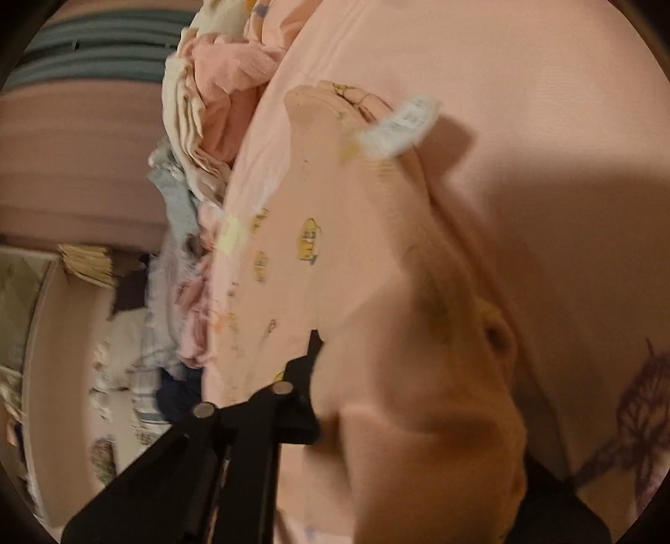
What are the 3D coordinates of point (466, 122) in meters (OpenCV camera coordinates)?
(0.046, -0.053, 0.069)

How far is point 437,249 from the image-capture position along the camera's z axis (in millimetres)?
69

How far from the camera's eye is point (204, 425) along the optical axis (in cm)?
6.1

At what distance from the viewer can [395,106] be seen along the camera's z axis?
98mm

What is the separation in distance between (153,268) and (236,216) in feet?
3.612

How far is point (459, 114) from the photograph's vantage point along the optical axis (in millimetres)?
71

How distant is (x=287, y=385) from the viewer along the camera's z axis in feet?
0.271

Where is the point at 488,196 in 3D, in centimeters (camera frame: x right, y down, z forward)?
(4.6, -2.3, 6.5)

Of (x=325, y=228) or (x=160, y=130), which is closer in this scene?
(x=325, y=228)

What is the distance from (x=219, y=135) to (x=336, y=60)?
210 millimetres

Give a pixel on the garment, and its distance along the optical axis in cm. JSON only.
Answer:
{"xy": [209, 104], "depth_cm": 22.4}

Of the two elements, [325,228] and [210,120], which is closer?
[325,228]

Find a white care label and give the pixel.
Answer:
(398, 125)

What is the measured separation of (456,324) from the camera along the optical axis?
63 millimetres

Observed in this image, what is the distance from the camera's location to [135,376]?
0.727m

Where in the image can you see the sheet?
(640, 418)

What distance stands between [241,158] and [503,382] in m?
0.332

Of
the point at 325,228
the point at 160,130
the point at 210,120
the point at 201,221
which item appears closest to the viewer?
the point at 325,228

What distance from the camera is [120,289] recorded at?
109.7 centimetres

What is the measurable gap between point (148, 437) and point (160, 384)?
38.1 cm
